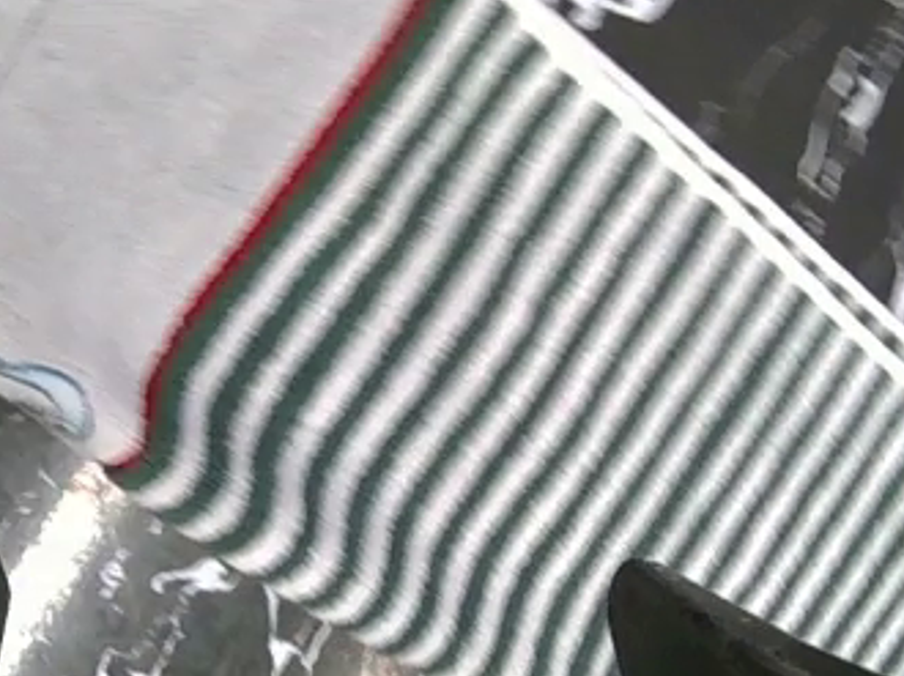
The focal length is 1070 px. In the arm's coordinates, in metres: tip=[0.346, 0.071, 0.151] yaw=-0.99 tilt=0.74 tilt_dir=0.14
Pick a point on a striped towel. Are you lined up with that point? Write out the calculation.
Striped towel: pixel (220, 154)
Where the gripper would land if it went straight down: (140, 439)
Gap right in the image ≈ 0.025 m
Gap up in the image ≈ 0.065 m
Image right, in the arm's axes = (cos(yaw), sin(yaw)) = (cos(-0.99), sin(-0.99)) = (0.549, -0.836)
Image up, in the arm's axes = (-sin(yaw), cos(yaw)) = (0.836, 0.549)
Move = gap right × image right + gap up × image up = 0.025 × (0.549, -0.836) + 0.065 × (0.836, 0.549) = (0.068, 0.015) m
Target = tip + move = (0.346, 0.071) + (0.068, 0.015) = (0.414, 0.086) m
Length of the move = √(0.068² + 0.015²) = 0.070 m
Lined up (within 0.02 m)? 0.070 ≥ 0.02, so no
